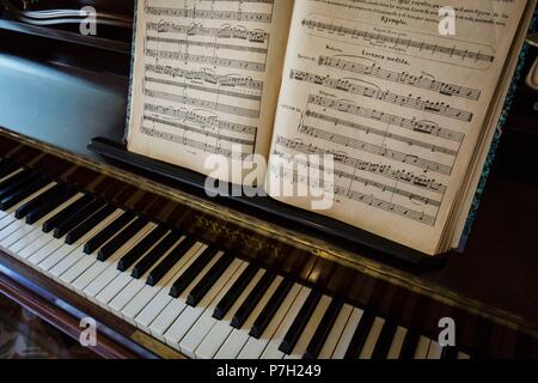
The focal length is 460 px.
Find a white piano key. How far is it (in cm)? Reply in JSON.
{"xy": [208, 310], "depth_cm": 57.5}
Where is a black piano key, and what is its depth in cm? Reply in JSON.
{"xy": [300, 322], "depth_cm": 55.5}
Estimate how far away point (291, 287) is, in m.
0.600
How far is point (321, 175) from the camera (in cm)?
50.4
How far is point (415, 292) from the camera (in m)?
0.505
